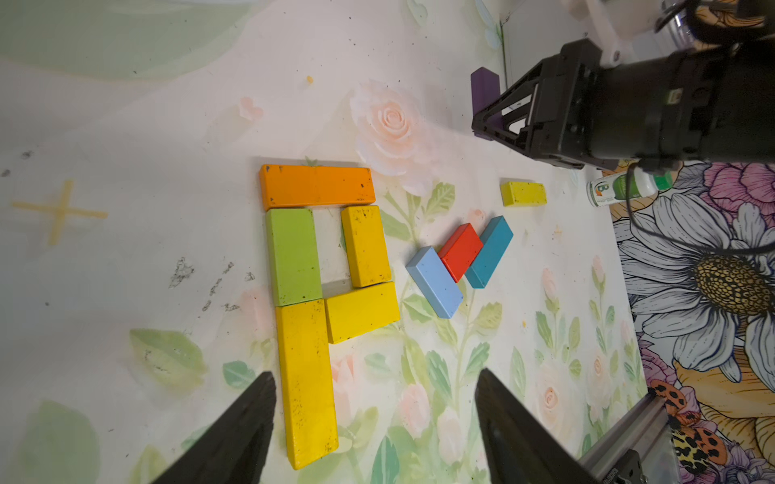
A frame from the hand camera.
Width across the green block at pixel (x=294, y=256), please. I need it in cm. 3.1 centimeters
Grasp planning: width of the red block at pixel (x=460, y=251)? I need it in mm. 35 millimeters
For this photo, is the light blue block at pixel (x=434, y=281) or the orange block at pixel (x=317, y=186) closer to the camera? the orange block
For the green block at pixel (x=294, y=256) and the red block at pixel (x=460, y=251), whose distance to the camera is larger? the red block
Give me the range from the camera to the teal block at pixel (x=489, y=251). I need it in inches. 11.8 inches
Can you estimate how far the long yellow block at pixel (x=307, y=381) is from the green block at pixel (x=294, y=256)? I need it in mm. 75 millimeters
